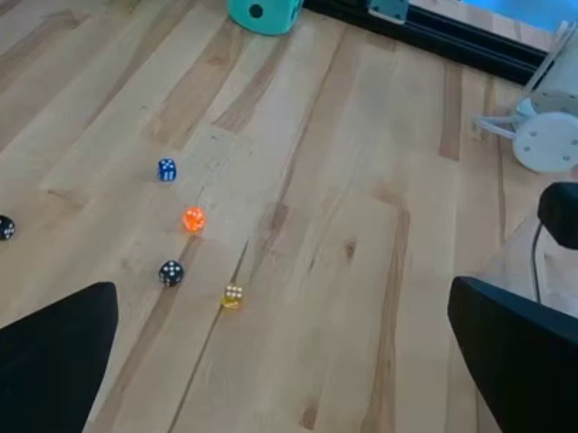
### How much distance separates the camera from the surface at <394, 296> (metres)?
Around 0.381 metres.

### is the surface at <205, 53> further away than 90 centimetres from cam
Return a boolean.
False

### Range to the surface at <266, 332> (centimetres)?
Around 33.2 centimetres.

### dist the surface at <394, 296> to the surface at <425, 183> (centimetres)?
Around 14.3 centimetres.

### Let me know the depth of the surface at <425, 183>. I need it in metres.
Around 0.473 metres.

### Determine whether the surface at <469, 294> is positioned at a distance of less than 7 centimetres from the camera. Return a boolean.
False

